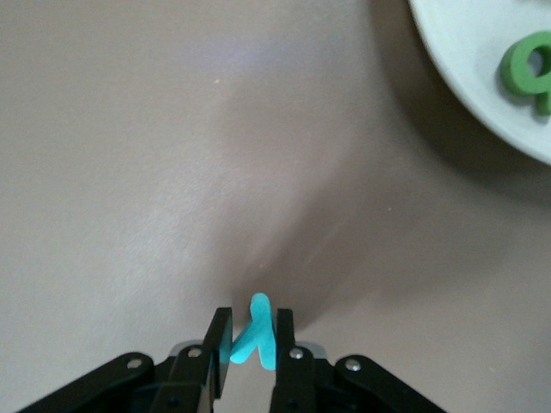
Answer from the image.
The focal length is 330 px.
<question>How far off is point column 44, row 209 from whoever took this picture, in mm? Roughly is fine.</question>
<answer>That's 163 millimetres.</answer>
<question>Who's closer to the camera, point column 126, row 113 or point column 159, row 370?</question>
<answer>Point column 159, row 370 is nearer.</answer>
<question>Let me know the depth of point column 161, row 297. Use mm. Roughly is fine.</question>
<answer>Around 168 millimetres.</answer>
